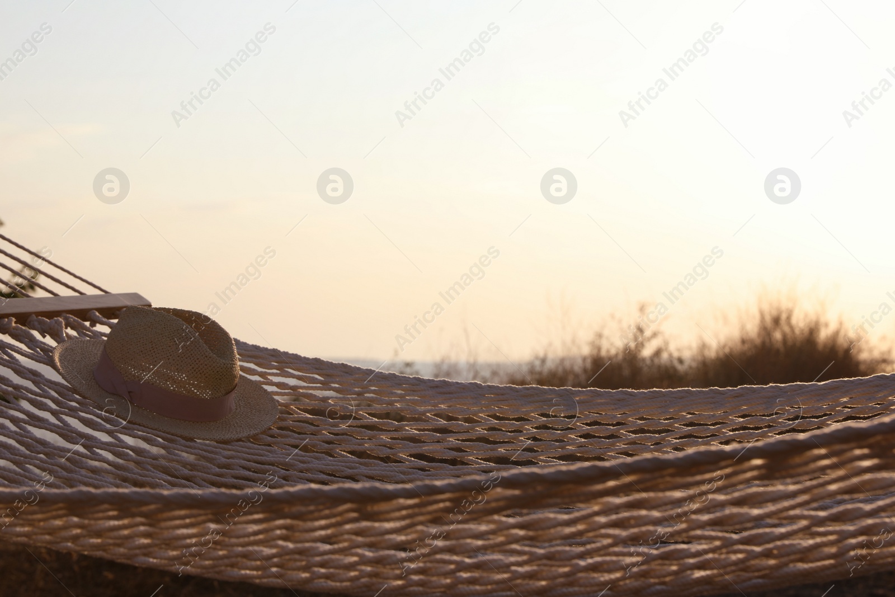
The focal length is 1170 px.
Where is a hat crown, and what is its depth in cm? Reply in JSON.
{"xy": [174, 351], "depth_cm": 157.8}
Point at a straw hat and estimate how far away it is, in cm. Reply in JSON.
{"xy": [169, 375], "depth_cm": 157.0}
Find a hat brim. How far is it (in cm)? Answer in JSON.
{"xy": [125, 412], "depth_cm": 153.3}
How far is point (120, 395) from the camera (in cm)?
156.1
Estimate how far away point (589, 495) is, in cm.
106.5
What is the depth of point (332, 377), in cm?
175.0
